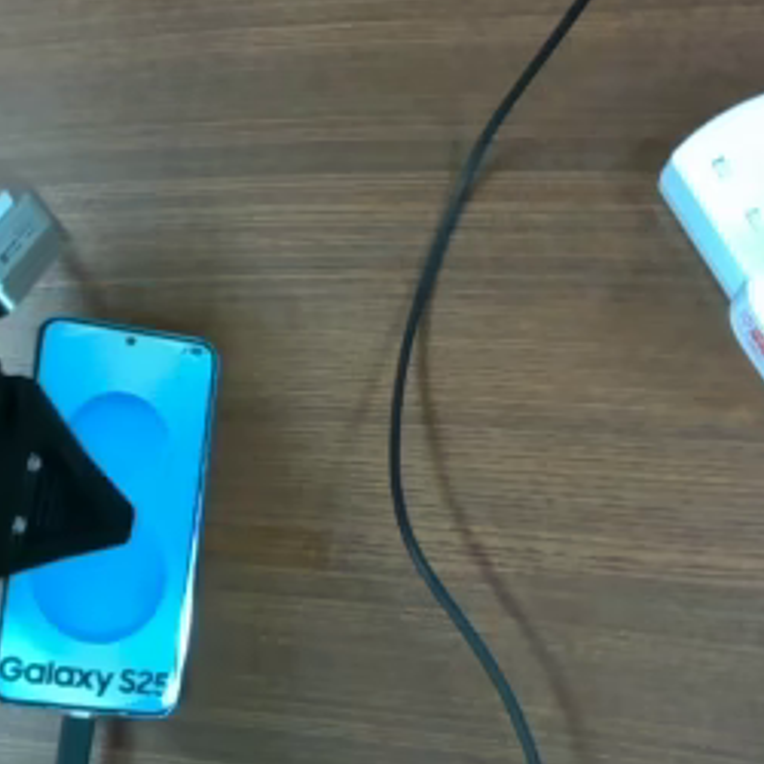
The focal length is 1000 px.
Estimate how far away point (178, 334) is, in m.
0.39
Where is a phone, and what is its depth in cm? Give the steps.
Position in the image: (93, 624)
Opposite edges: (82, 709), (137, 328)
Apparent size = sqrt((137 - 82)^2 + (709 - 328)^2) = 385 px
Physical size: about 14.0 cm
Distance from the camera = focal length * physical size / apparent size = 1000 * 14.0 / 385 = 36.4 cm
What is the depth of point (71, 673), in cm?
35.4
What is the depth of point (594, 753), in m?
0.35
